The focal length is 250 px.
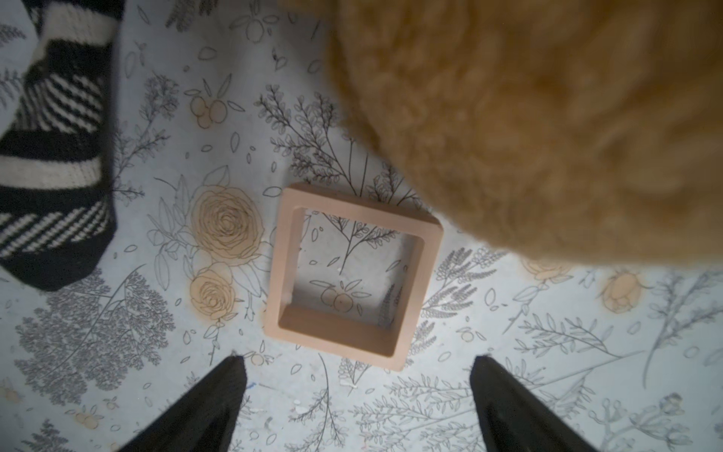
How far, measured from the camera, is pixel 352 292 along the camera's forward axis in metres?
0.135

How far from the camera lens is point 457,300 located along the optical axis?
131 mm

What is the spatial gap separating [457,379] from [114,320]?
0.679ft

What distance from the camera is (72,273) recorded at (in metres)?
0.132

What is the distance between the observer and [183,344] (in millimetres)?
154

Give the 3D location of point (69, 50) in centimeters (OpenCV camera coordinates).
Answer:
(-11.0, -6.2, 9.6)

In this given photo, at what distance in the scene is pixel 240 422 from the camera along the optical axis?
0.164 m

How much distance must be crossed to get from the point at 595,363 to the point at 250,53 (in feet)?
0.729

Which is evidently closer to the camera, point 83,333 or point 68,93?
point 68,93

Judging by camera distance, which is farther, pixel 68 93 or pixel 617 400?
pixel 617 400

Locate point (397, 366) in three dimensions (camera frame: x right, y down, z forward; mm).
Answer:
(19, 62, 120)

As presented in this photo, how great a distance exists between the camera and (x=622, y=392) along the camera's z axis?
0.442ft

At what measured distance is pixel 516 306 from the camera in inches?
5.06

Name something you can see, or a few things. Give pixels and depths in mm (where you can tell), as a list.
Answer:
- smaller pink box (336, 336): 123 mm
- striped sock (50, 156)
- furry tan toy (548, 116)

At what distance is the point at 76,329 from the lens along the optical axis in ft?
0.520

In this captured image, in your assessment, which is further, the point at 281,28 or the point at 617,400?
the point at 617,400

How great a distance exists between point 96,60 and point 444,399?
8.88 inches

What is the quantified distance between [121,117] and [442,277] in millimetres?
176
